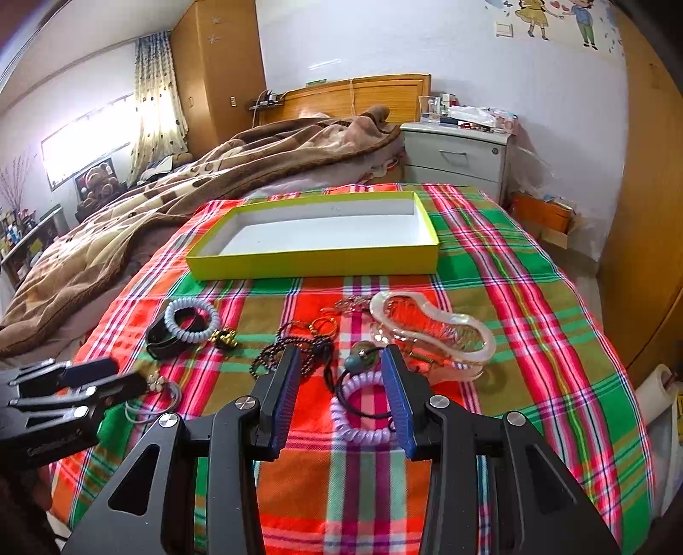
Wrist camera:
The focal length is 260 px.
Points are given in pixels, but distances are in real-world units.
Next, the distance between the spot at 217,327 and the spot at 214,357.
1.2 in
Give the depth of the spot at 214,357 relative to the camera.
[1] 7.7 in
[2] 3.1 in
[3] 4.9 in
[1] 7.7 in
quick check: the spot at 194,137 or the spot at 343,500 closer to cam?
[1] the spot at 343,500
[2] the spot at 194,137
[1] the spot at 343,500
